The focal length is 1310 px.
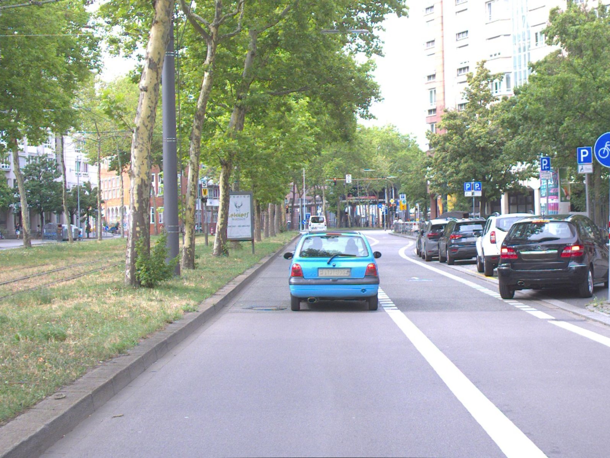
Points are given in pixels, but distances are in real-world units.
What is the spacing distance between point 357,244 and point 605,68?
16361 millimetres

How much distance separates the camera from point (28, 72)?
61.2 metres

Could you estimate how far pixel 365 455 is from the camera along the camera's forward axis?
27.7 feet

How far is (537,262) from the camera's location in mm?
24621

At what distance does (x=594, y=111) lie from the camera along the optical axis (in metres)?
36.0

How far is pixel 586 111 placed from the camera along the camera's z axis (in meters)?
35.7

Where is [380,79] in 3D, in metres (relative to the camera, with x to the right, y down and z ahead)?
(3.16, -6.24, 54.88)

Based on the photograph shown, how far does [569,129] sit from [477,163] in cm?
2677

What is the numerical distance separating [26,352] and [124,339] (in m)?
1.71

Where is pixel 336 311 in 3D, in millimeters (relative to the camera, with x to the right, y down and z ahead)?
(543, 1429, 22788)

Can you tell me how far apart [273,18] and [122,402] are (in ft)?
110

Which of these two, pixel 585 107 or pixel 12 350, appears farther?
pixel 585 107

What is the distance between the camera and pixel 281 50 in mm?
53159

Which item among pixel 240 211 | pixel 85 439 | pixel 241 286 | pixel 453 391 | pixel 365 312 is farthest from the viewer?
pixel 240 211

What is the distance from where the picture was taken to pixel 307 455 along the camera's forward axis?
8.50 metres

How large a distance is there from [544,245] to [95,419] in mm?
15821

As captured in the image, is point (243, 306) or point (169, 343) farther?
point (243, 306)

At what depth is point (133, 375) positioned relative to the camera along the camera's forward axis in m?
12.0

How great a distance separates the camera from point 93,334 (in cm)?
1564

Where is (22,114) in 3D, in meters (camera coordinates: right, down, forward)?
(-13.50, -5.43, 62.64)

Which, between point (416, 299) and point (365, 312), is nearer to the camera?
point (365, 312)

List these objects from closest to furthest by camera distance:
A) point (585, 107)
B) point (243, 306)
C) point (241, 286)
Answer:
point (243, 306)
point (241, 286)
point (585, 107)

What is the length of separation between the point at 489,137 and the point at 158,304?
49.4 metres
